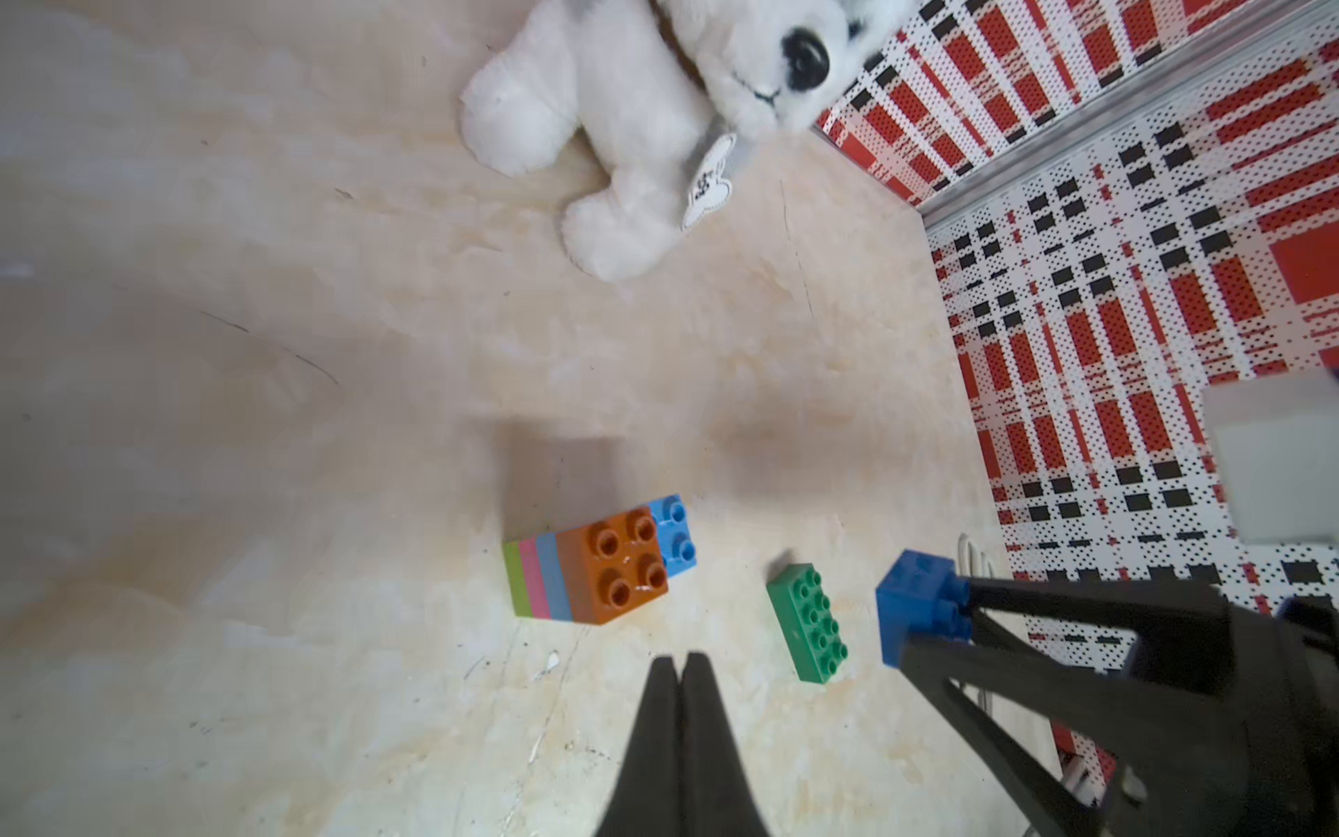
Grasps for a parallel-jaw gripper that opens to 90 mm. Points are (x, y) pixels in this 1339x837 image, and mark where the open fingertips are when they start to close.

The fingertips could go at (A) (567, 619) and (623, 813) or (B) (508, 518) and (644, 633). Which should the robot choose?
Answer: B

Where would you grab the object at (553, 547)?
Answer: [[517, 677], [642, 479]]

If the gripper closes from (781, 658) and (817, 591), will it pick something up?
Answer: Yes

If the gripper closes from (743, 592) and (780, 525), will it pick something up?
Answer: No

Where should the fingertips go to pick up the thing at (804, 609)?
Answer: [[763, 577], [816, 691]]

